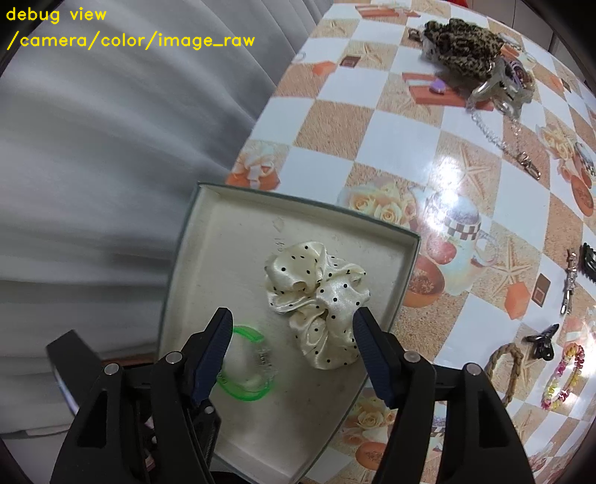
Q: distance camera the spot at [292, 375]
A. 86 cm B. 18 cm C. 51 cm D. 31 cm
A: B. 18 cm
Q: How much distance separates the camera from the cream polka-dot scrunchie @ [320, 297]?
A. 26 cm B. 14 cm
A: B. 14 cm
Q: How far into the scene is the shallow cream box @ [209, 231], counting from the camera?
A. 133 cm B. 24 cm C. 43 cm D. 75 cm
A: B. 24 cm
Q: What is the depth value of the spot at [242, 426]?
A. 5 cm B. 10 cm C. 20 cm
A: C. 20 cm
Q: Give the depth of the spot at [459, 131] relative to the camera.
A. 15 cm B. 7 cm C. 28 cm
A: A. 15 cm
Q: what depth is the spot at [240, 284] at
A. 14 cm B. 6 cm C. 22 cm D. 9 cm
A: C. 22 cm
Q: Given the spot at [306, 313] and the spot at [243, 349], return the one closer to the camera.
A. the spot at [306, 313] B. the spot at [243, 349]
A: A. the spot at [306, 313]
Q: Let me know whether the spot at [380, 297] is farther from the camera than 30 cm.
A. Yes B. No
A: B. No
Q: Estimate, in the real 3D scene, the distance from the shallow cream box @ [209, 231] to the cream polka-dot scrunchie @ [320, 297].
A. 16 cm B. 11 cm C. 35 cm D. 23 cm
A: A. 16 cm
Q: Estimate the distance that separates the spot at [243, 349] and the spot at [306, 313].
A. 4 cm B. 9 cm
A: B. 9 cm
